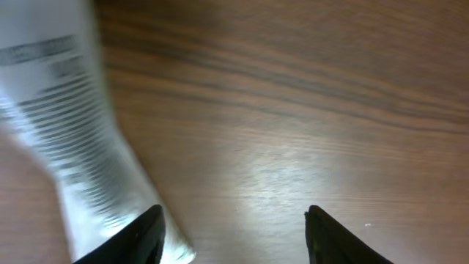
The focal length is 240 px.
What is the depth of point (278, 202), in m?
0.185
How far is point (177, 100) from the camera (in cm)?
13.4
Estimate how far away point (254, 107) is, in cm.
14.7
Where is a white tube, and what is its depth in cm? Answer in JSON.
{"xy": [56, 111], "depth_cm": 10.6}
